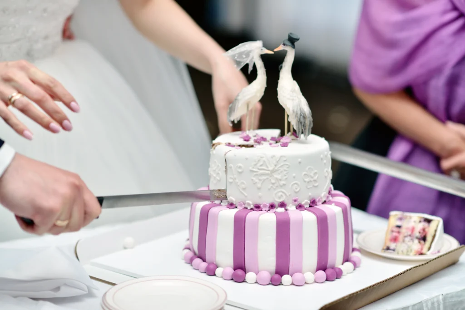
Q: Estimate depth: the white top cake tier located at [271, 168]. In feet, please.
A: approx. 4.5 ft
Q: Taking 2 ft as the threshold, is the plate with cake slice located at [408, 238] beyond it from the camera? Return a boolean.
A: true
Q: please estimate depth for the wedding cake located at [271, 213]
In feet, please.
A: approx. 4.5 ft
